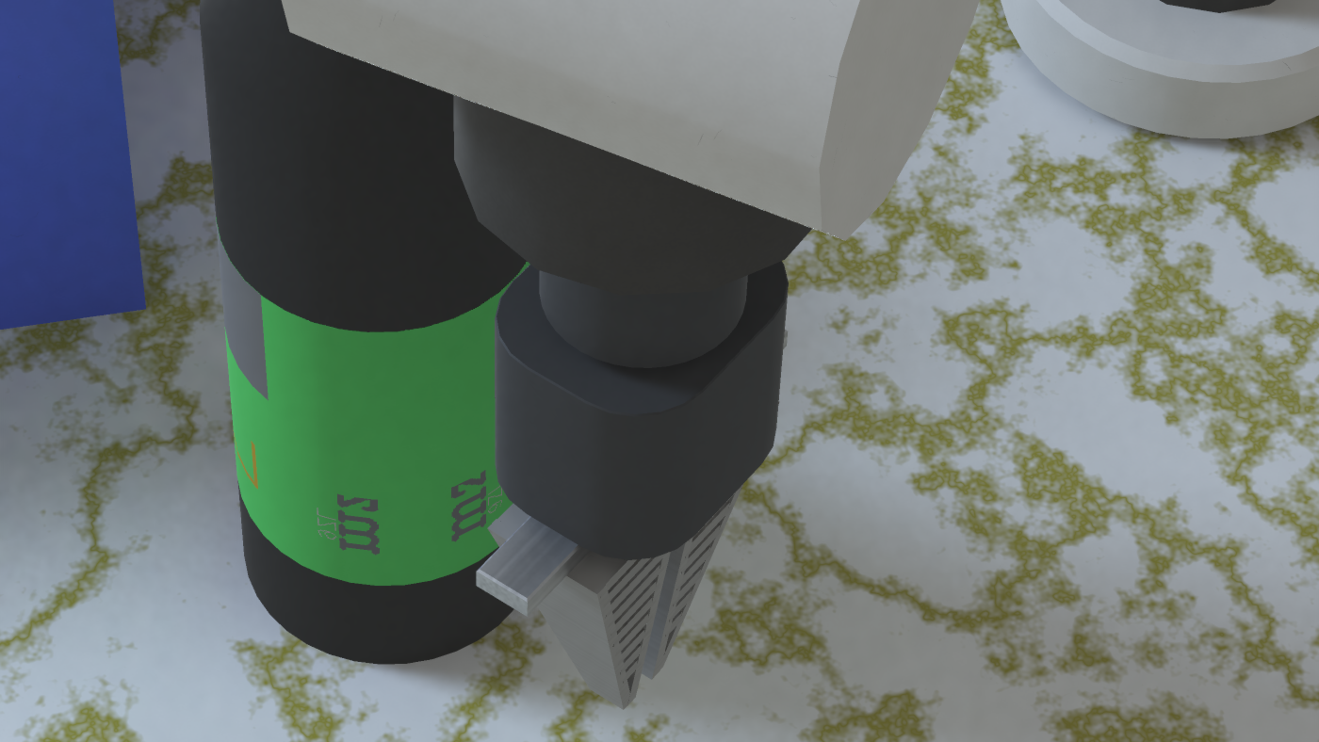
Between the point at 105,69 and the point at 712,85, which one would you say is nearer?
the point at 712,85

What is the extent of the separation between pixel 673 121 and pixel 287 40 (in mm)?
296

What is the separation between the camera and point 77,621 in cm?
117.6

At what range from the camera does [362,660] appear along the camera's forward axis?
3.837ft

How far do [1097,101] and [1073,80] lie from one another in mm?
10

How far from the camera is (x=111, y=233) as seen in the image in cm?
121.8

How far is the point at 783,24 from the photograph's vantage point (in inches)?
26.89

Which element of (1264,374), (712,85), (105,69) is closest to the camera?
(712,85)

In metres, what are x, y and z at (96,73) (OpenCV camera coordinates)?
(-0.163, -0.086, 1.162)

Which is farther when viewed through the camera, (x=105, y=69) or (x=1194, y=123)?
(x=1194, y=123)

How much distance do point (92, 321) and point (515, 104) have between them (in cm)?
54.3

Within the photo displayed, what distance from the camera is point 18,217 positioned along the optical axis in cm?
120.4

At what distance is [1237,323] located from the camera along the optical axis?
1.260 metres

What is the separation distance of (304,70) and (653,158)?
28.0cm

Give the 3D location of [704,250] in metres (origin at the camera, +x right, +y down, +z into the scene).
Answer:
(0.008, -0.023, 0.757)

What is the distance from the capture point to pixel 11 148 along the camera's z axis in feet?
3.869

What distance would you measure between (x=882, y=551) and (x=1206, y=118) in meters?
0.199

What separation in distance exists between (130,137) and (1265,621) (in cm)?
39.5

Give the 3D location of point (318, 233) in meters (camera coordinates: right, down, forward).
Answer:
(-0.087, -0.035, 1.020)

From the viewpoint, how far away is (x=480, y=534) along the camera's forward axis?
1.136 m

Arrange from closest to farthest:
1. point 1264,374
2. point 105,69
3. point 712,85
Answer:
1. point 712,85
2. point 105,69
3. point 1264,374

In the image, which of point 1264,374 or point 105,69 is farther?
point 1264,374

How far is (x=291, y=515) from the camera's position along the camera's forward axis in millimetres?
1126
